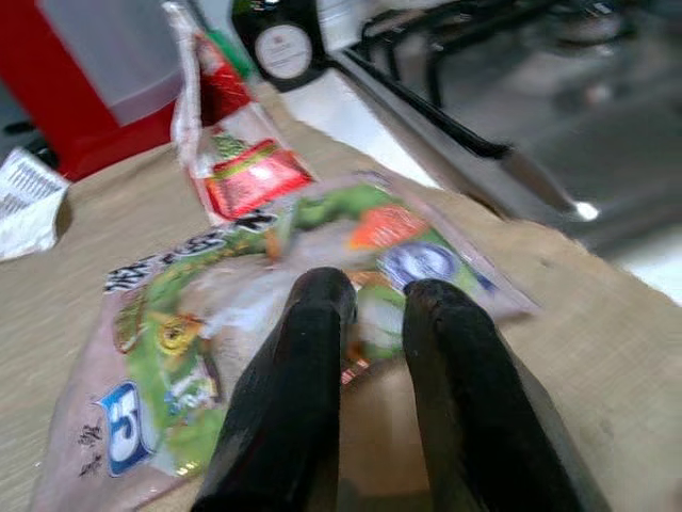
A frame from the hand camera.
Checking point (70,248) against point (605,303), the farther from the camera turns out to be point (70,248).
Between point (122,51) and point (590,443), the one that comes first in depth is point (590,443).
From the look of it, point (94,35) is 33.4 cm from the camera.
Comparing point (257,110) and point (662,434), the more distant object is point (257,110).
